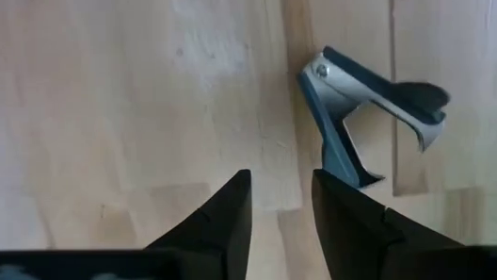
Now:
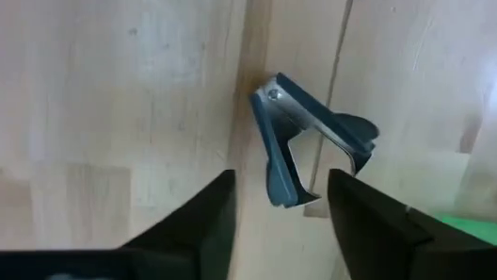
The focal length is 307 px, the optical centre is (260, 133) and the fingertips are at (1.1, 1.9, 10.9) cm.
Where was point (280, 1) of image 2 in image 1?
out of view
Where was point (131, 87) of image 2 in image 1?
[188, 103]
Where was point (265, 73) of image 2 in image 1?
[315, 52]
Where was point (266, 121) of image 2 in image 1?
[317, 99]
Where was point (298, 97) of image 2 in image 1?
[349, 69]
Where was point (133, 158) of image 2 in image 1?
[208, 171]
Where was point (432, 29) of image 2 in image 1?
out of view
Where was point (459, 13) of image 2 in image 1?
out of view
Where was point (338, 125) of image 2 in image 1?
[398, 95]
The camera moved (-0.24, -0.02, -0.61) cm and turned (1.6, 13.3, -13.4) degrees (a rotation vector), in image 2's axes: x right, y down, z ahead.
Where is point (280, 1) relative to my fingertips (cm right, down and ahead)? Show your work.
Match in image 1: out of view, so can't triangulate
Depth ≈ 12.9 cm
Right of the camera = (x - centre x) × depth / focal length = (280 - 260) × 12.9 / 307 = 0.8 cm
Down from the camera = (y - centre y) × depth / focal length = (1 - 133) × 12.9 / 307 = -5.5 cm
Offset = (right, down, depth) - fingertips = (0.8, -5.5, 12.9) - (1.1, 1.9, 10.9) = (-0.3, -7.4, 2.0) cm
Would the fingertips close on that exact spot? no
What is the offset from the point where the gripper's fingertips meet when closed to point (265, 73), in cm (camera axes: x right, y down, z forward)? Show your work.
Match in image 1: (315, 52)
Lens distortion: small
Without the rotation = (315, 52) rotated by (-1.6, -13.3, 13.4) degrees = (259, 69)
Disparity in x = 259 - 265 = -6 px, too small to triangulate
Depth ≈ 13.6 cm
Right of the camera = (x - centre x) × depth / focal length = (265 - 260) × 13.6 / 307 = 0.2 cm
Down from the camera = (y - centre y) × depth / focal length = (73 - 133) × 13.6 / 307 = -2.7 cm
Offset = (right, down, depth) - fingertips = (0.2, -2.7, 13.6) - (1.1, 1.9, 10.9) = (-0.9, -4.6, 2.7) cm
Would the fingertips close on that exact spot? no
